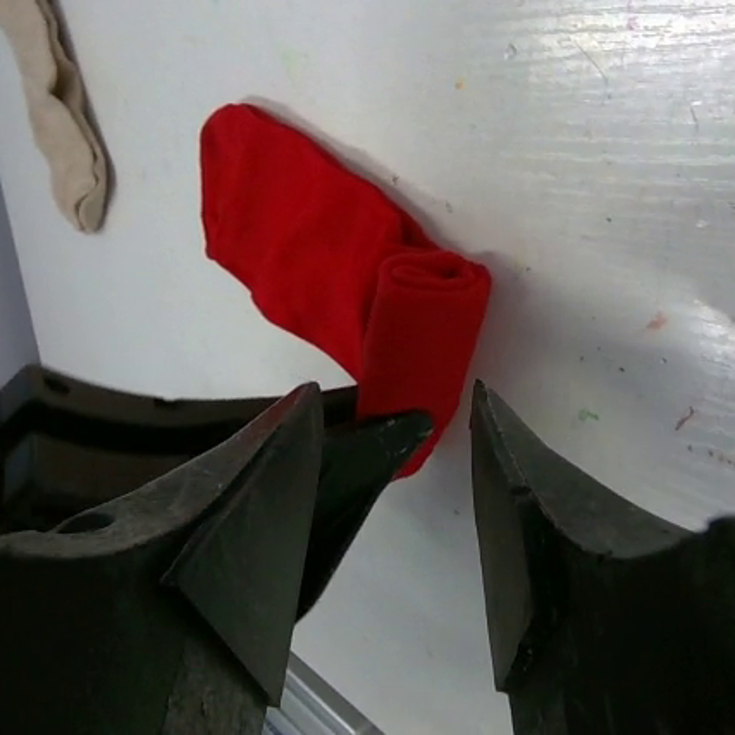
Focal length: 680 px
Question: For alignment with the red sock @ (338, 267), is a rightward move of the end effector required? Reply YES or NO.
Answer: NO

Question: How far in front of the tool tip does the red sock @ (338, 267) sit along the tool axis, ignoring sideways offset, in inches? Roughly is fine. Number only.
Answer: 4

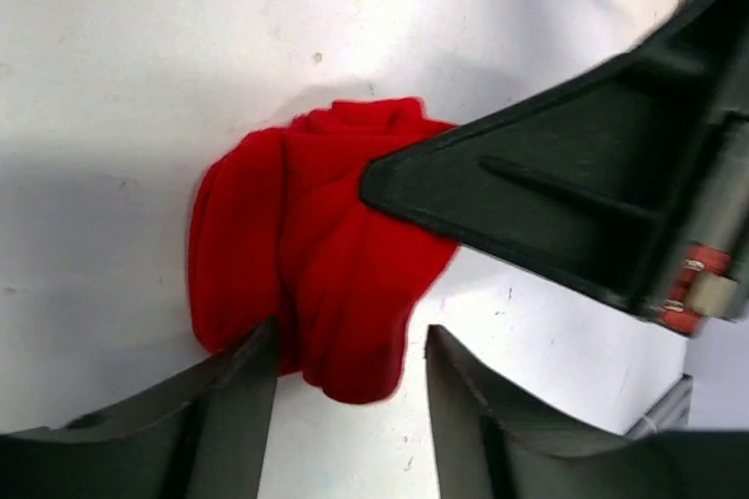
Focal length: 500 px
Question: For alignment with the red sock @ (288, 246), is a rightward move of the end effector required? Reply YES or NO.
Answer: NO

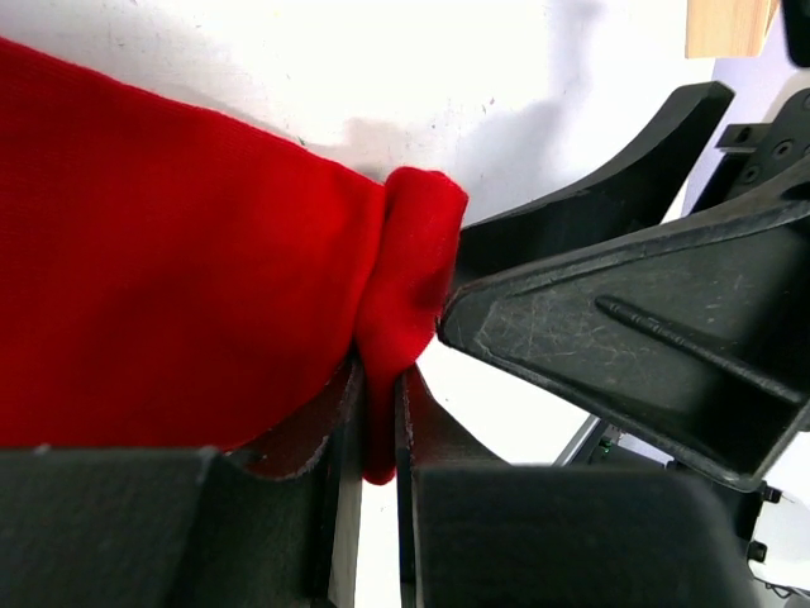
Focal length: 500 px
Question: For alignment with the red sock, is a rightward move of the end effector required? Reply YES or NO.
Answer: NO

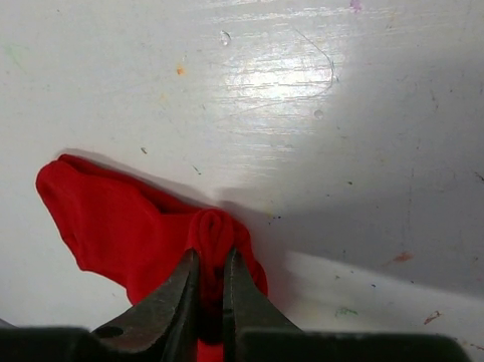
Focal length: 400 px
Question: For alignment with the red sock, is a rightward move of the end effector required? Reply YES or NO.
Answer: NO

